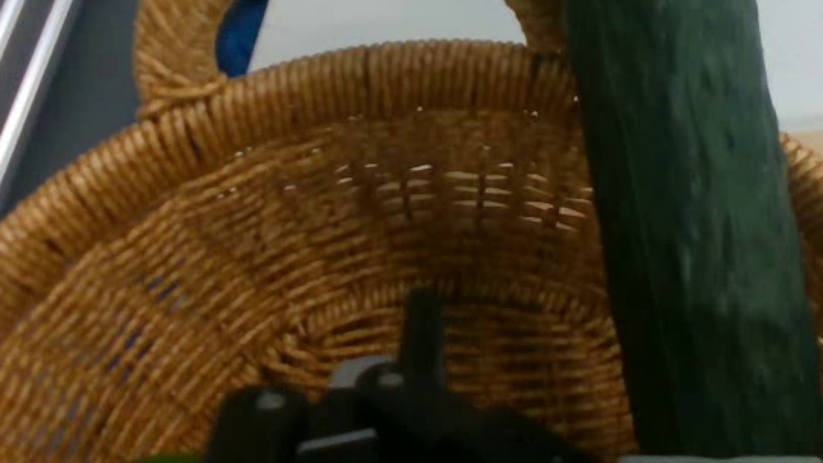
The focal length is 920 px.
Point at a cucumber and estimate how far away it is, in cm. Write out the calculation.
Location: (709, 308)
Edge pixels: (585, 139), (772, 108)
Apparent size = sqrt((772 - 585)**2 + (139 - 108)**2) = 190 px
Physical size ~ 3.5 cm
Depth = focal length * physical size / apparent size = 920 * 3.5 / 190 = 16.9 cm
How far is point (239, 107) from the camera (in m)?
0.22
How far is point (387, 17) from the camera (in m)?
0.34
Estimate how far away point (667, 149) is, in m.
0.17
